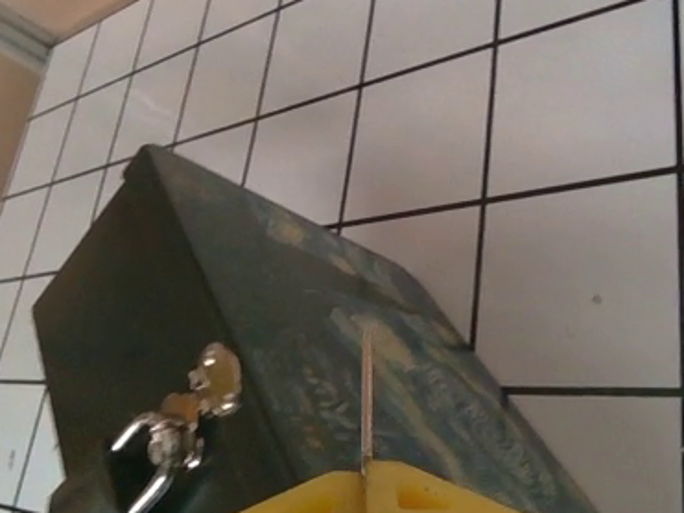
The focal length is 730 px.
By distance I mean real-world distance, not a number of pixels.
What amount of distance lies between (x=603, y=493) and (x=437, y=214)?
0.168 m

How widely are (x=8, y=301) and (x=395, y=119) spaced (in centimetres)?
45.8

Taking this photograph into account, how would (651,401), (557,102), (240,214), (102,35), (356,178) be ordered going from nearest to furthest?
(240,214) → (651,401) → (557,102) → (356,178) → (102,35)

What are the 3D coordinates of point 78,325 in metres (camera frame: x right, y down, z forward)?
(-0.096, 0.025, 0.264)

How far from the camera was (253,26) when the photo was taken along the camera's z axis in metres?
0.592

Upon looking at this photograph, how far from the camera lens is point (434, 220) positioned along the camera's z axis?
1.325ft

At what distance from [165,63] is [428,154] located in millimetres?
347

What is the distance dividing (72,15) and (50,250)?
32.7 centimetres

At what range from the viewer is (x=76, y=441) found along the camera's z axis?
238 millimetres

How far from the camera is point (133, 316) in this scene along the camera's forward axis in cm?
23.9

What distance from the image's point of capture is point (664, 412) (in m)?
0.294

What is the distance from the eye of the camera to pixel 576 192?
353 millimetres

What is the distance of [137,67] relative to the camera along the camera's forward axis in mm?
703

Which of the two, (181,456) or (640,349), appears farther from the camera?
(640,349)

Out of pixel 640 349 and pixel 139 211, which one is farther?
pixel 640 349

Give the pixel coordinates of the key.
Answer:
(365, 399)

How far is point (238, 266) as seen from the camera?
24.0 centimetres

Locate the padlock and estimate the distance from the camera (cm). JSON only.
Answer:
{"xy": [166, 438], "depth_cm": 19.9}

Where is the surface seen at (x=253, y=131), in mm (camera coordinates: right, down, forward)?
(-66, -93, 542)
